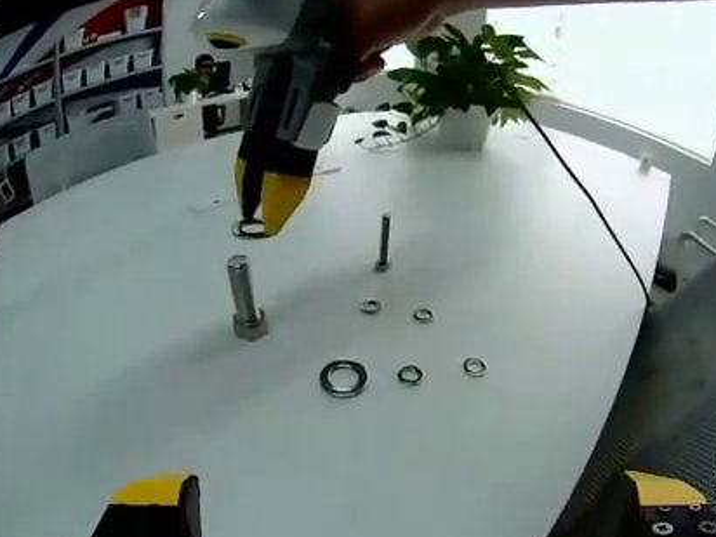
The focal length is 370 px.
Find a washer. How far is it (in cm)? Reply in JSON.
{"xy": [355, 365], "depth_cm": 27.2}
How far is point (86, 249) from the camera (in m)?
0.390
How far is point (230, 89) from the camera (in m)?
2.619
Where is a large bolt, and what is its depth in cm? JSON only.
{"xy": [251, 325], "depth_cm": 27.9}
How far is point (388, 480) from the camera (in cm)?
20.2
